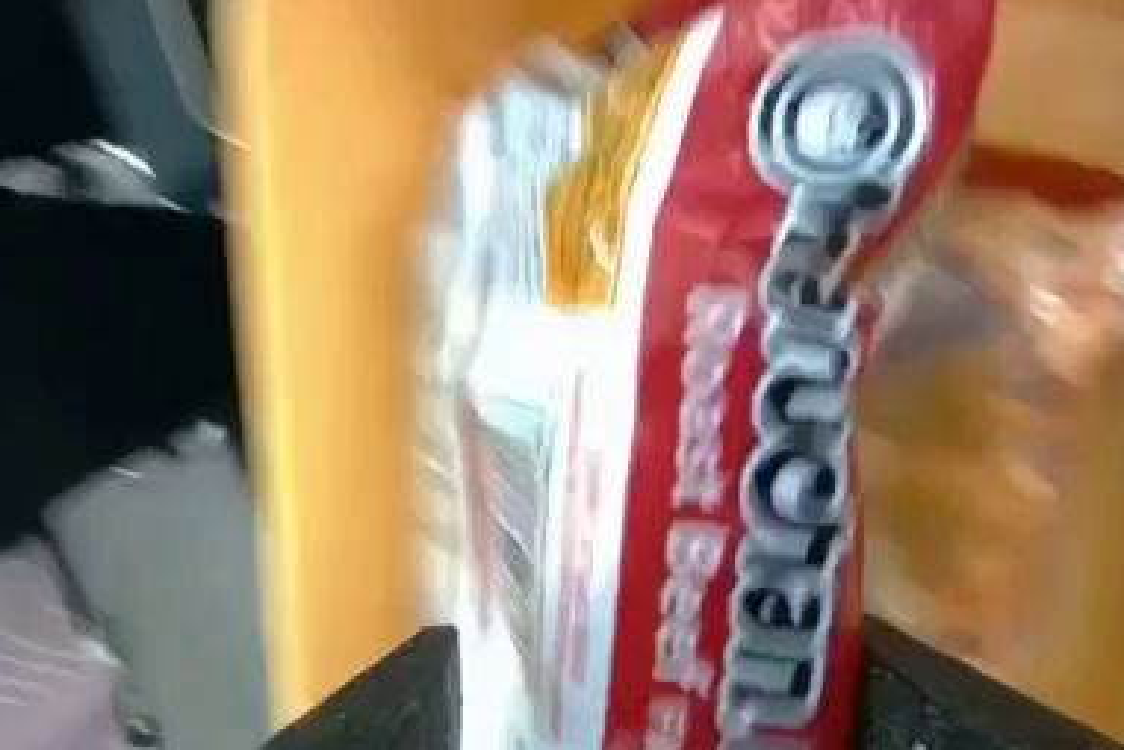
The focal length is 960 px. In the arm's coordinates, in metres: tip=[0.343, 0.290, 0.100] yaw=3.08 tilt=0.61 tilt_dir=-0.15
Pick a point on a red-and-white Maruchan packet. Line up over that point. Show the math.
Red-and-white Maruchan packet: pixel (691, 479)
Going straight down, the gripper lands at: (651, 671)
Offset right in the picture ≈ 0.008 m
Offset up in the picture ≈ 0.027 m
Picture right, in the arm's axes = (cos(yaw), sin(yaw)) = (cos(3.08), sin(3.08)) = (-0.998, 0.062)
Picture up, in the arm's axes = (-sin(yaw), cos(yaw)) = (-0.062, -0.998)
Move = offset right × picture right + offset up × picture up = 0.008 × (-0.998, 0.062) + 0.027 × (-0.062, -0.998) = (-0.010, -0.026) m
Goal = tip + move = (0.343, 0.290) + (-0.010, -0.026) = (0.333, 0.264) m
Length of the move = √((-0.010)² + (-0.026)²) = 0.028 m
Lined up before the move (within 0.02 m)? 0.028 ≥ 0.02, so no
